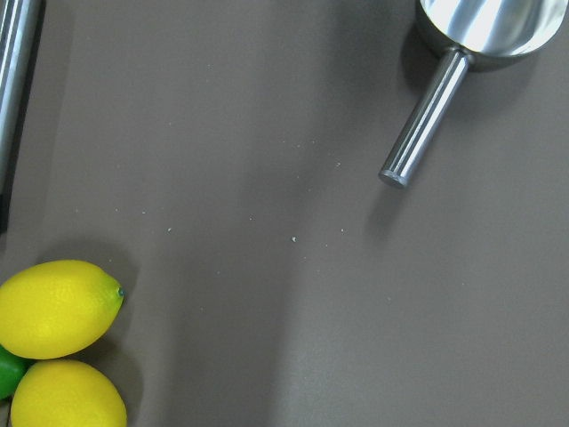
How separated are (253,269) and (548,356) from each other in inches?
8.83

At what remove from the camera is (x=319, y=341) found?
1.018 ft

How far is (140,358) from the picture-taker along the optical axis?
322mm

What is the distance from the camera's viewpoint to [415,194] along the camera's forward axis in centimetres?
30.6

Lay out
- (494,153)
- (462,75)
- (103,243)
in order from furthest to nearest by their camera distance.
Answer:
(103,243), (494,153), (462,75)

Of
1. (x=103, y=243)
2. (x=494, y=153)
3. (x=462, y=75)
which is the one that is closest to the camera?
(x=462, y=75)

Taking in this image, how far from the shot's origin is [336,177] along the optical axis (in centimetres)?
31.1

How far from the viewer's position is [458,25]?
0.889ft

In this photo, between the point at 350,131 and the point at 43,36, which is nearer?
the point at 350,131

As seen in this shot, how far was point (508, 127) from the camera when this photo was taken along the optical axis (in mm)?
301

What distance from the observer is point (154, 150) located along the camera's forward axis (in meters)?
0.324

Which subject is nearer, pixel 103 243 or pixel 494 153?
pixel 494 153

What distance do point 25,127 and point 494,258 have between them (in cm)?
38.0

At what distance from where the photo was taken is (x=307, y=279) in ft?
1.023

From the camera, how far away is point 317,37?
0.314 m

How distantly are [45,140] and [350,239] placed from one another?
0.256 m

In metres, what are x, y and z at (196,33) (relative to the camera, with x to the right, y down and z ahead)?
(-0.070, -0.140, 0.322)

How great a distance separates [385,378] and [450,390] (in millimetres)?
48

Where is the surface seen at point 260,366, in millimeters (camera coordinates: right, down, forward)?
(-19, 117, 314)

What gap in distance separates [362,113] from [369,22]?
69 millimetres

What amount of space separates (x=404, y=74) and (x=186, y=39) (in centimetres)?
17.1

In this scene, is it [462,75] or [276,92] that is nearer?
[462,75]

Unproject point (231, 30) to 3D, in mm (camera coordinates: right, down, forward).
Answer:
(-42, -141, 320)
